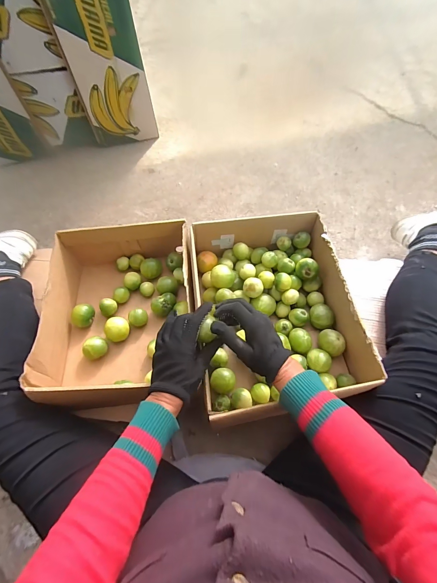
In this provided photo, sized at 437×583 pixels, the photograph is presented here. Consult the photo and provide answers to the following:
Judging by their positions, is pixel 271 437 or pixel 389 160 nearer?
pixel 271 437

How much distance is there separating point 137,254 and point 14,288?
0.256m

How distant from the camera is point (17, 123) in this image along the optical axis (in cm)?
88.8

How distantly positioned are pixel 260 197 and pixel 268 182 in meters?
0.072

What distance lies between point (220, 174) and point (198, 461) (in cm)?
84.0

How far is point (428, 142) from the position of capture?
1.034 meters

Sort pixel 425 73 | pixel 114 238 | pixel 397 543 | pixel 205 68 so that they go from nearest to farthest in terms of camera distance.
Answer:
pixel 397 543, pixel 114 238, pixel 425 73, pixel 205 68

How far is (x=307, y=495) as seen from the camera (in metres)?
0.375

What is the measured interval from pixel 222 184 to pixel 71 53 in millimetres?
533

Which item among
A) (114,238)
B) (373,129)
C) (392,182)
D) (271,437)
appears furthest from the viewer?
(373,129)

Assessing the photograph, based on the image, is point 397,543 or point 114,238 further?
point 114,238

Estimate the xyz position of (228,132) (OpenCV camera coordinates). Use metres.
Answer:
(0.039, -0.622, 1.119)

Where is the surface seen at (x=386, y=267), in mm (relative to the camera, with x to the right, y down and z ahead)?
(393, -56, 668)

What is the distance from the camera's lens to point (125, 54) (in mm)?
839

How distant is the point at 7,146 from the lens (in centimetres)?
93.5

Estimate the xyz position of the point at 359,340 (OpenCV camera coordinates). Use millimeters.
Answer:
(232, 80, 468)

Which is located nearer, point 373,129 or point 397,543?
point 397,543

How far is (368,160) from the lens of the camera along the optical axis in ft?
3.290

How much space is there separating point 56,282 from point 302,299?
48.5 cm

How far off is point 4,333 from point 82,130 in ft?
2.490

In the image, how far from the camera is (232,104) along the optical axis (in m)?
1.243

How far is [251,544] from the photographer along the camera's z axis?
224mm

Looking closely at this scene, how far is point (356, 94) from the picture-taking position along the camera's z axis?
1206 millimetres
